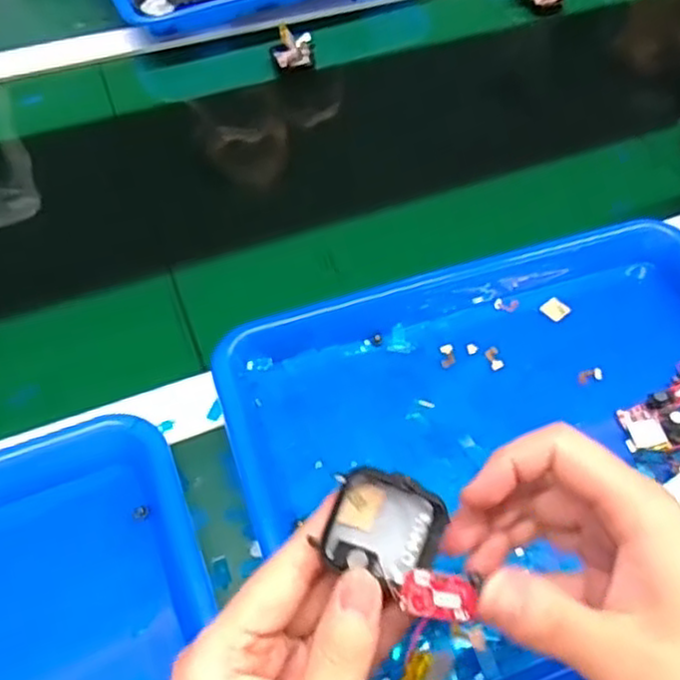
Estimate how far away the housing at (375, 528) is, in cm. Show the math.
Opposite edges: (331, 508), (439, 549)
Real size ≈ 4.1 cm
Apparent size = √((439 - 331)² + (549 - 508)²) = 116 px
Focal length ≈ 710 px
Depth = focal length · real size / apparent size = 710 · 4.1 / 116 = 25.1 cm
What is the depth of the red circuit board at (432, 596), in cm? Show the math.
Opposite edges: (397, 592), (478, 601)
Real size ≈ 2.9 cm
Apparent size = √((478 - 397)² + (601 - 592)²) = 81 px
Depth = focal length · real size / apparent size = 710 · 2.9 / 81 = 25.4 cm
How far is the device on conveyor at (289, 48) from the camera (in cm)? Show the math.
Opposite edges: (284, 25), (284, 72)
Real size ≈ 4.4 cm
Apparent size = 72 - 25 = 47 px
Depth = focal length · real size / apparent size = 710 · 4.4 / 47 = 66.5 cm
